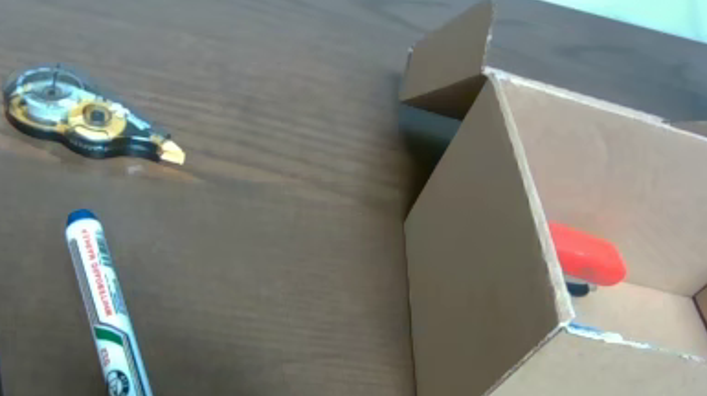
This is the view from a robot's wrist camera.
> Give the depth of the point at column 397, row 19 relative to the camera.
0.517 m
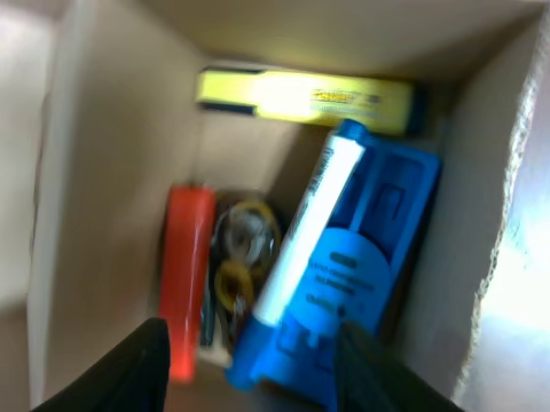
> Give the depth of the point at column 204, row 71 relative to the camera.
0.195 m
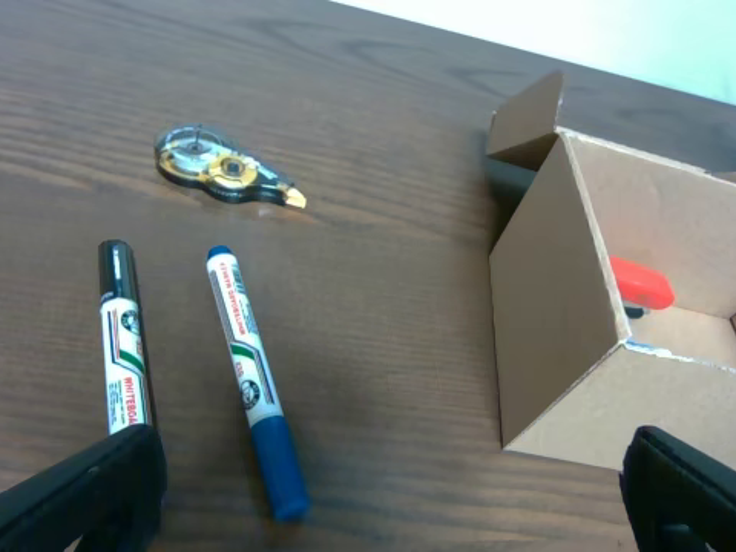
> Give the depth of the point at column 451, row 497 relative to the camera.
0.220 m
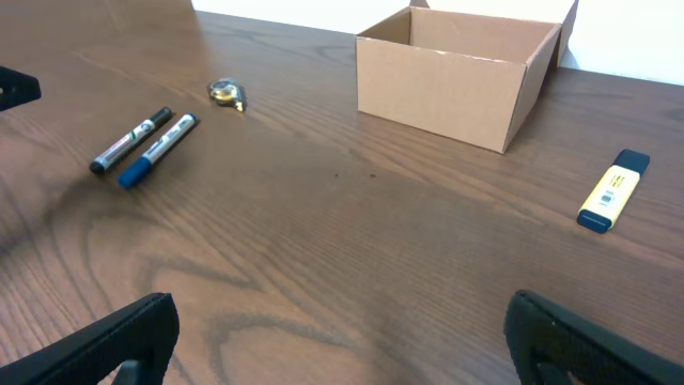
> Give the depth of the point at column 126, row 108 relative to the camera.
0.525 m
